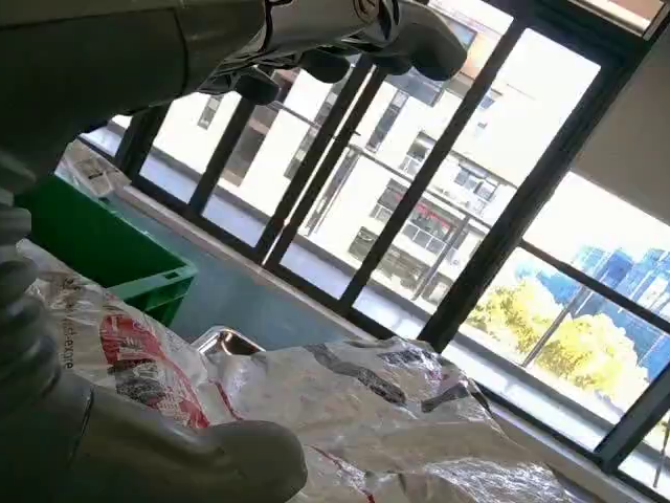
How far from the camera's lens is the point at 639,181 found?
256.6cm

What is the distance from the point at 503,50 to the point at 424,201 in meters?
0.967

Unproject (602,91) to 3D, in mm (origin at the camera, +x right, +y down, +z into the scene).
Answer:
(1479, -887, 2568)

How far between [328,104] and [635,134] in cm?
174.9

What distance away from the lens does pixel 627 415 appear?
274.7 cm

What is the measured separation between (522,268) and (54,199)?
8.895ft

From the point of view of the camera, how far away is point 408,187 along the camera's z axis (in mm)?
2852

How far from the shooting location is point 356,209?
2.940 meters

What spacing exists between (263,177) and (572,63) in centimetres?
195.2

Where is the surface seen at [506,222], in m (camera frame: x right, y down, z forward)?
(1.022, -0.173, 2.761)

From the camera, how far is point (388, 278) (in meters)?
2.971

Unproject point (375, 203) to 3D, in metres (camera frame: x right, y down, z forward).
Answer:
(0.252, -0.306, 2.915)

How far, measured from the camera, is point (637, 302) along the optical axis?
2.658 metres

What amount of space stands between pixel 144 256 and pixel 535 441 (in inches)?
113.39

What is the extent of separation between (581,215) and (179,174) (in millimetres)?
2576

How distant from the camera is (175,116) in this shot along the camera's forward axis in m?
3.060

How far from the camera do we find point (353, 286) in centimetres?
300.0

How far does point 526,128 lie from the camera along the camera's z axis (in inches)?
105.97
